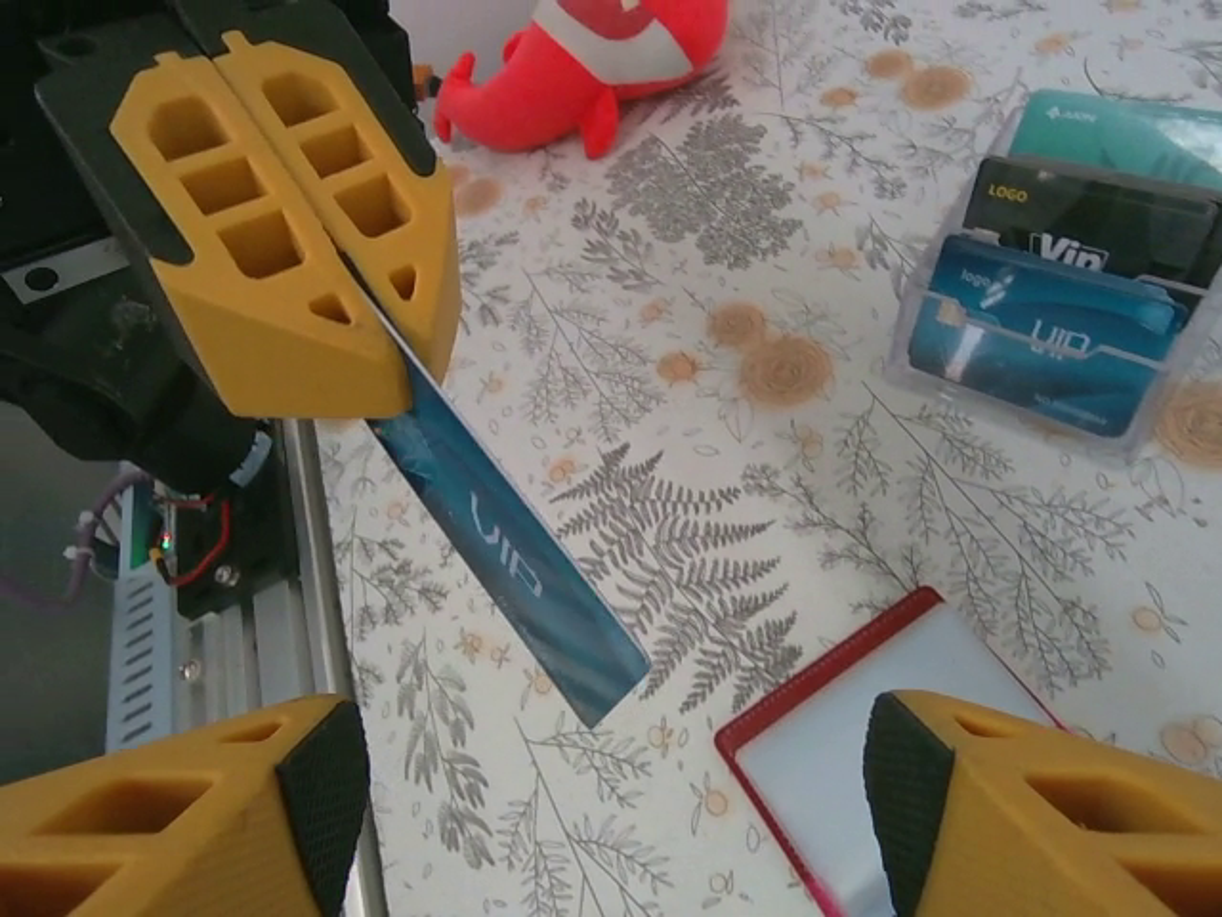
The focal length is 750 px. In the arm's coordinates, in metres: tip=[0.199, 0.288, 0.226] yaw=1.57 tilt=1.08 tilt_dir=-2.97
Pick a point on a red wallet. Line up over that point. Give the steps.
Red wallet: pixel (791, 746)
Where the gripper would land: (796, 881)
Gap right in the image ≈ 0.005 m
Gap up in the image ≈ 0.041 m
Image right, in the arm's axes = (cos(yaw), sin(yaw)) = (cos(1.57), sin(1.57)) = (0.001, 1.000)
Image up, in the arm's axes = (-sin(yaw), cos(yaw)) = (-1.000, 0.001)
Move = gap right × image right + gap up × image up = 0.005 × (0.001, 1.000) + 0.041 × (-1.000, 0.001) = (-0.041, 0.005) m
New position = tip + move = (0.199, 0.288) + (-0.041, 0.005) = (0.158, 0.293) m
Length of the move = √((-0.041)² + 0.005²) = 0.041 m
Lined up to begin with (within 0.02 m)? 0.041 ≥ 0.02, so no
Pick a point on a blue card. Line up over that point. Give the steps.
Blue card: pixel (562, 619)
Where the gripper would land: (796, 881)
Gap right in the image ≈ -0.015 m
Gap up in the image ≈ 0.023 m
Image right, in the arm's axes = (cos(yaw), sin(yaw)) = (cos(1.57), sin(1.57)) = (0.001, 1.000)
Image up, in the arm's axes = (-sin(yaw), cos(yaw)) = (-1.000, 0.001)
Move = gap right × image right + gap up × image up = -0.015 × (0.001, 1.000) + 0.023 × (-1.000, 0.001) = (-0.023, -0.015) m
New position = tip + move = (0.199, 0.288) + (-0.023, -0.015) = (0.176, 0.273) m
Length of the move = √((-0.023)² + (-0.015)²) = 0.027 m
Lined up to begin with (within 0.02 m)? 0.027 ≥ 0.02, so no
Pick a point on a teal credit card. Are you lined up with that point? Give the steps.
Teal credit card: pixel (1159, 142)
Where the gripper would land: (796, 881)
Gap right in the image ≈ 0.183 m
Gap up in the image ≈ 0.245 m
Image right, in the arm's axes = (cos(yaw), sin(yaw)) = (cos(1.57), sin(1.57)) = (0.001, 1.000)
Image up, in the arm's axes = (-sin(yaw), cos(yaw)) = (-1.000, 0.001)
Move = gap right × image right + gap up × image up = 0.183 × (0.001, 1.000) + 0.245 × (-1.000, 0.001) = (-0.245, 0.183) m
New position = tip + move = (0.199, 0.288) + (-0.245, 0.183) = (-0.046, 0.471) m
Length of the move = √((-0.245)² + 0.183²) = 0.306 m
Lined up (within 0.02 m)? 0.306 ≥ 0.02, so no
